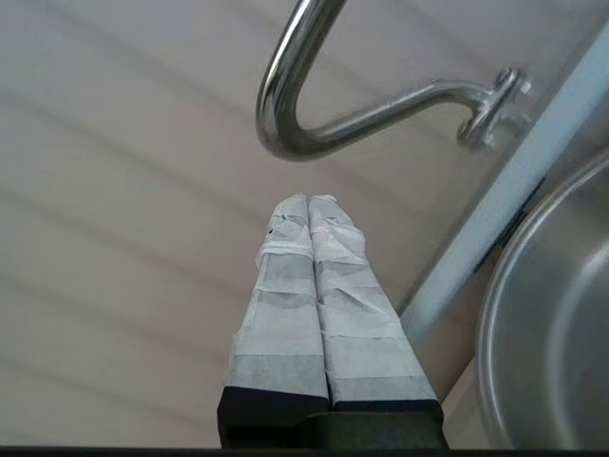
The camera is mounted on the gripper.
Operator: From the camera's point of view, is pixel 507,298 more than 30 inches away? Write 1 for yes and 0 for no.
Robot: 0
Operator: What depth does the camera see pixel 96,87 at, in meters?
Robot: 0.325 meters.
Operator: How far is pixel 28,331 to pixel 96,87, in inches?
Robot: 9.1 inches.
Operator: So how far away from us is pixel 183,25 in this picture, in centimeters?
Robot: 32.8 centimeters.
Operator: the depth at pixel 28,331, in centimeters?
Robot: 36.2 centimeters.
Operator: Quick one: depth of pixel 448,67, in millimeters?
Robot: 391 millimeters.
